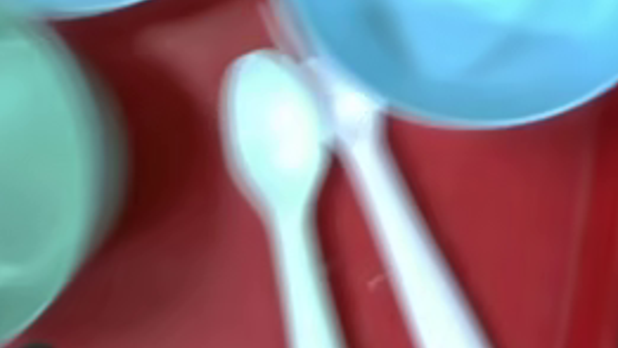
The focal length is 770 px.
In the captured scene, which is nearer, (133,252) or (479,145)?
(479,145)

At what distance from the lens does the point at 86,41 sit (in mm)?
281

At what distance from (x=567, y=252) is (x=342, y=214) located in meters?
0.076

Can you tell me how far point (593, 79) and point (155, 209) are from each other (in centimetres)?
15.8

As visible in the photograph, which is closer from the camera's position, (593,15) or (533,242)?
(593,15)

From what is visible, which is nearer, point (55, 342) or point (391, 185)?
point (391, 185)

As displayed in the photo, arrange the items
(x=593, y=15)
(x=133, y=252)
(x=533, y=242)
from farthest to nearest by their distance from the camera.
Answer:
1. (x=133, y=252)
2. (x=533, y=242)
3. (x=593, y=15)

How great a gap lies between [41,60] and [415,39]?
135 mm

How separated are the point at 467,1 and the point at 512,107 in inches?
2.01

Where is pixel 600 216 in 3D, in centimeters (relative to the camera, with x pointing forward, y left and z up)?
(24.3, -9.3, -1.3)

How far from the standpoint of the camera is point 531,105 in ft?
0.690

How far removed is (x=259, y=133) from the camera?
10.38 inches

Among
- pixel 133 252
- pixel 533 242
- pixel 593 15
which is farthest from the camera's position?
pixel 133 252

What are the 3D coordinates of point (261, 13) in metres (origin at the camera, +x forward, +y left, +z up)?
(0.266, 0.016, 0.057)

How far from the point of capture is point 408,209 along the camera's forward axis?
0.844ft

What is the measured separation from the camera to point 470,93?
231mm

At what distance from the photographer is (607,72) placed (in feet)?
0.660

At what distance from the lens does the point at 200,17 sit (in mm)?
271

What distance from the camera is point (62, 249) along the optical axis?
0.289m

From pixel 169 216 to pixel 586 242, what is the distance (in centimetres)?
14.4

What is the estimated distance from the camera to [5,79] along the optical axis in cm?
28.7

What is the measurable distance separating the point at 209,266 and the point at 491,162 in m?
0.105

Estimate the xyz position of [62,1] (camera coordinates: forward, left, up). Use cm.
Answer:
(26.6, 8.5, 6.0)
